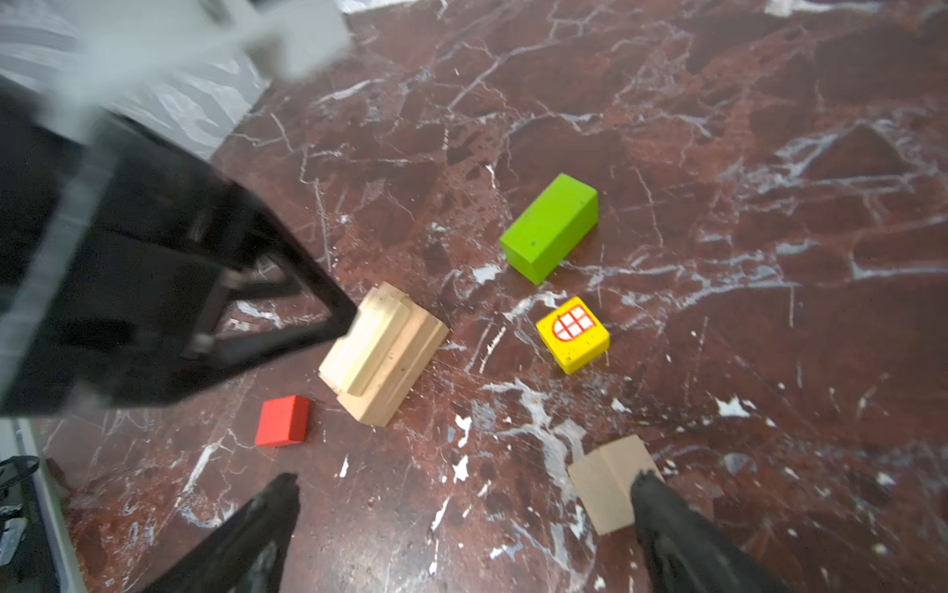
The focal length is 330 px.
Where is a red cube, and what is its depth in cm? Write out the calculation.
Position in the image: (284, 416)
Edge pixels: (260, 418), (306, 425)
Apparent span = sqrt((306 - 260)**2 + (425 - 418)**2) = 47 px
Real span ~ 3.4 cm
Distance = focal length * real span / apparent span = 330 * 3.4 / 47 = 23.9 cm
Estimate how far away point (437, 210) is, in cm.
29.5
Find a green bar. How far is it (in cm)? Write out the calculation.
Position in the image: (561, 215)
Edge pixels: (529, 206), (574, 246)
Apparent span = sqrt((574 - 529)**2 + (246 - 206)**2) = 60 px
Real span ~ 3.9 cm
Distance = focal length * real span / apparent span = 330 * 3.9 / 60 = 21.4 cm
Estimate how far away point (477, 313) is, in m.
0.237
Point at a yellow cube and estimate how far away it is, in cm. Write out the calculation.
Position in the image: (574, 334)
Edge pixels: (551, 351), (597, 319)
Apparent span = sqrt((597 - 551)**2 + (351 - 319)**2) = 56 px
Real span ~ 3.0 cm
Distance = focal length * real span / apparent span = 330 * 3.0 / 56 = 17.7 cm
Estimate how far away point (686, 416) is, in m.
0.168
